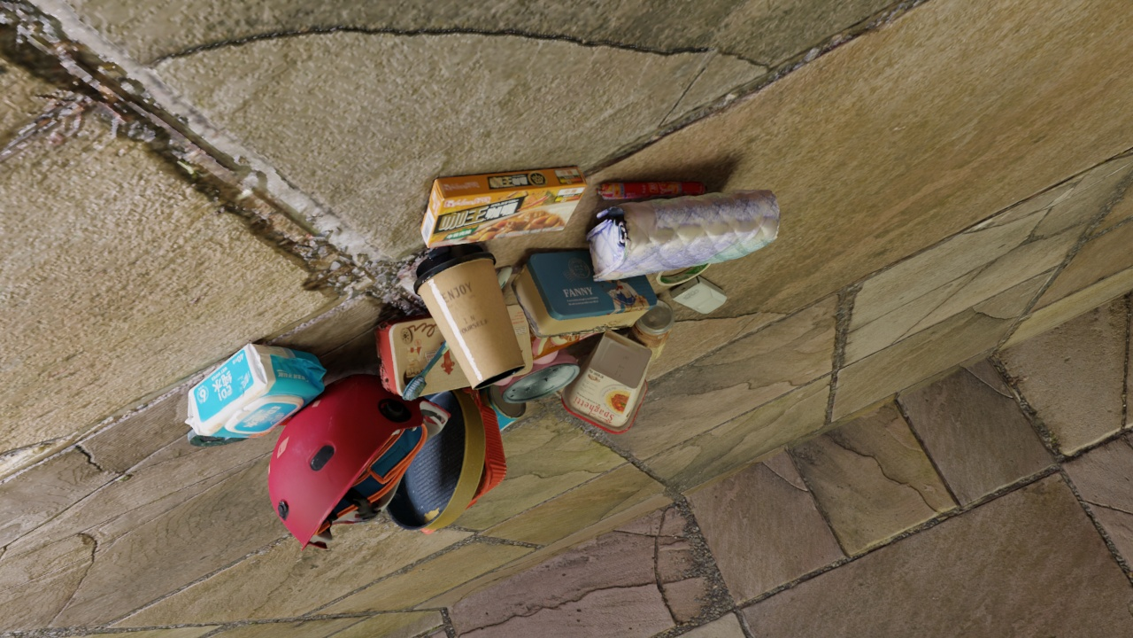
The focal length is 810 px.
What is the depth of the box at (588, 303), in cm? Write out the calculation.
Opposite edges: (516, 297), (649, 282)
True size across the line of sight ≈ 15.7 cm
Size in pixels = √((649 - 516)² + (297 - 282)²) = 134 px
Distance from the camera = focal length · true size / size in pixels = 810 · 15.7 / 134 = 94.9 cm
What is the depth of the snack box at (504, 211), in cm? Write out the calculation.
Opposite edges: (424, 213), (584, 191)
True size across the line of sight ≈ 15.7 cm
Size in pixels = √((584 - 424)² + (213 - 191)²) = 162 px
Distance from the camera = focal length · true size / size in pixels = 810 · 15.7 / 162 = 78.5 cm
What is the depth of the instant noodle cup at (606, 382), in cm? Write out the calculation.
Opposite edges: (629, 338), (590, 422)
True size across the line of sight ≈ 13.7 cm
Size in pixels = √((629 - 590)² + (422 - 338)²) = 93 px
Distance from the camera = focal length · true size / size in pixels = 810 · 13.7 / 93 = 119.3 cm
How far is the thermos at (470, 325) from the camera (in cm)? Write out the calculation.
Opposite edges: (445, 246), (487, 386)
True size across the line of sight ≈ 15.3 cm
Size in pixels = √((487 - 445)² + (386 - 246)²) = 146 px
Distance from the camera = focal length · true size / size in pixels = 810 · 15.3 / 146 = 84.9 cm
